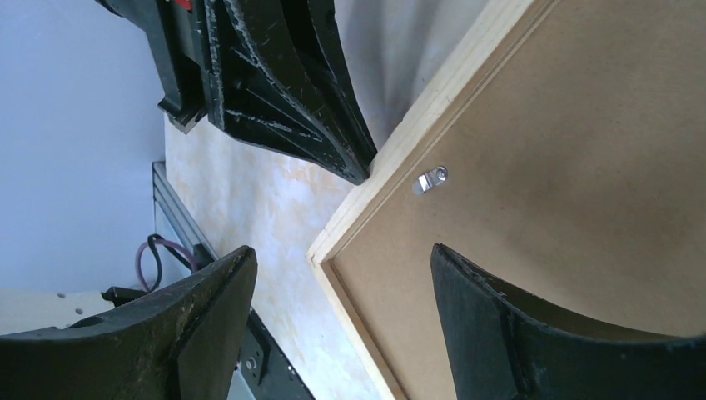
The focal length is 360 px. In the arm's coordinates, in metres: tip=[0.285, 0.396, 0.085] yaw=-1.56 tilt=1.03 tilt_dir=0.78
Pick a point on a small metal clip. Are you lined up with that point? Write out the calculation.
Small metal clip: at (432, 178)
Where the gripper would land if it went straight down: (430, 227)
Gap right in the picture ≈ 0.001 m
Gap up in the picture ≈ 0.025 m
Picture right, in the arm's axes = (cos(yaw), sin(yaw)) = (cos(-1.56), sin(-1.56)) = (0.011, -1.000)
Picture up, in the arm's axes = (-sin(yaw), cos(yaw)) = (1.000, 0.011)
Move = gap right · picture right + gap up · picture up = 0.001 · (0.011, -1.000) + 0.025 · (1.000, 0.011) = (0.025, -0.001) m
Goal = tip + move = (0.285, 0.396) + (0.025, -0.001) = (0.310, 0.395) m
Distance to move = √(0.025² + (-0.001)²) = 0.025 m
Lined up (within 0.02 m)? 0.025 ≥ 0.02, so no
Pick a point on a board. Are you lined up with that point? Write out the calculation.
Board: at (554, 116)
Where the gripper would land if it went straight down: (430, 227)
Gap right in the picture ≈ 0.055 m
Gap up in the picture ≈ 0.055 m
Picture right, in the arm's axes = (cos(yaw), sin(yaw)) = (cos(-1.56), sin(-1.56)) = (0.011, -1.000)
Picture up, in the arm's axes = (-sin(yaw), cos(yaw)) = (1.000, 0.011)
Move = gap right · picture right + gap up · picture up = 0.055 · (0.011, -1.000) + 0.055 · (1.000, 0.011) = (0.056, -0.054) m
Goal = tip + move = (0.285, 0.396) + (0.056, -0.054) = (0.341, 0.342) m
Distance to move = √(0.056² + (-0.054)²) = 0.078 m
Lined up (within 0.02 m)? 0.078 ≥ 0.02, so no
